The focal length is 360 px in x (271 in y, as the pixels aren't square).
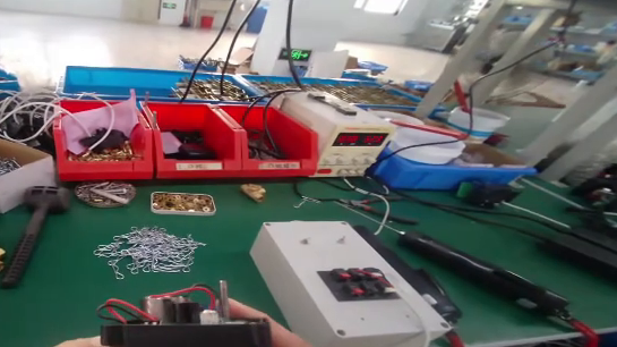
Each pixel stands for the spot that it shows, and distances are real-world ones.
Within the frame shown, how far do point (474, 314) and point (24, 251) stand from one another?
1.898 ft

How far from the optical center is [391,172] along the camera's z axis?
2.762 feet

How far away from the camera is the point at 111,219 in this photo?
0.472 meters

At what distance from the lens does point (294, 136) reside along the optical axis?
30.88 inches

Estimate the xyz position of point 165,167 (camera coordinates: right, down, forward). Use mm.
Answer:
(-236, -21, 591)

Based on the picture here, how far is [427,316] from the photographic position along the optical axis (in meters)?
0.378

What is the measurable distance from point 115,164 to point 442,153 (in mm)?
616

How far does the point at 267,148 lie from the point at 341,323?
0.567 metres

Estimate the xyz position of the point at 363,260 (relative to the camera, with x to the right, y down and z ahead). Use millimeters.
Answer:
(60, 131, 442)

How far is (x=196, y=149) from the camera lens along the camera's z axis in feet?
2.356

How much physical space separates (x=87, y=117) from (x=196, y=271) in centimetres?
43.8

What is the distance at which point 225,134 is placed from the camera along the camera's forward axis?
2.266 feet

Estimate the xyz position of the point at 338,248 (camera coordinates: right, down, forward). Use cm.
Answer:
(3.4, 11.7, 45.5)

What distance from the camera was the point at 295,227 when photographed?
0.473m

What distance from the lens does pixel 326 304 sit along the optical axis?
1.169ft

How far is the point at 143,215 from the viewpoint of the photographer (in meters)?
0.503

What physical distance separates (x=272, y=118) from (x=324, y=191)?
0.251 meters
